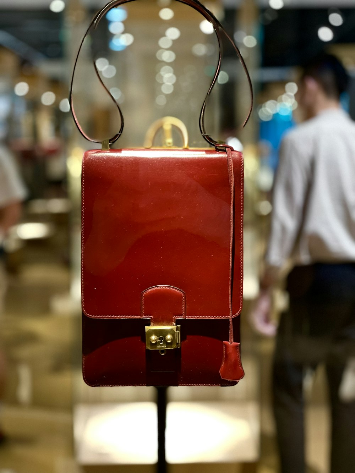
<question>camera to the brass push lock distance pls
(Unit: m)</question>
<answer>~1.07 metres.</answer>
<question>Under 0.7 metres from the camera, the gold metal hardware at <167, 131>? Yes or no?</question>
<answer>No.</answer>
<question>What's the camera's distance to the leather tab closure at <163, 305> (m)?</question>
<answer>~1.08 metres.</answer>
<question>How far away from the viewer does the spot at pixel <283, 228> sit (m)?</question>
<answer>~1.58 metres.</answer>
<question>Let me know the depth of the spot at pixel <88, 110>. (Unit: m)</question>
<answer>~1.87 metres.</answer>
<question>From where this photo was taken, how far away is the spot at pixel <298, 240> (m)?</question>
<answer>~1.61 metres.</answer>
